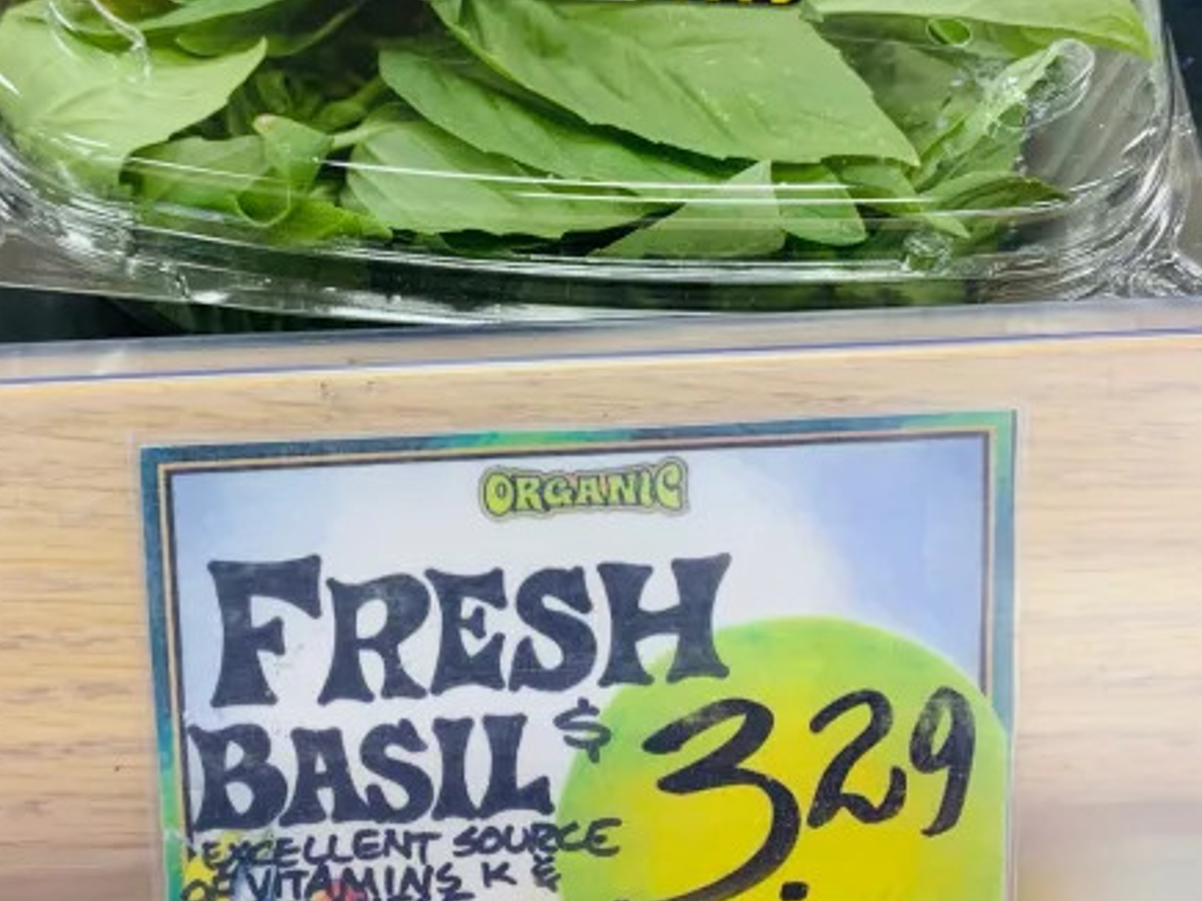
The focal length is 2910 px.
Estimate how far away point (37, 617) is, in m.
0.380
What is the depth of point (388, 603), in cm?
38.0
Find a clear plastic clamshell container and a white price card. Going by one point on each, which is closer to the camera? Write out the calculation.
Clear plastic clamshell container: at (529, 103), depth ~ 44.0 cm
White price card: at (584, 703), depth ~ 38.5 cm
Comparison: 38.5 < 44.0
Closer to the camera: white price card
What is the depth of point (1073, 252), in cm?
44.2
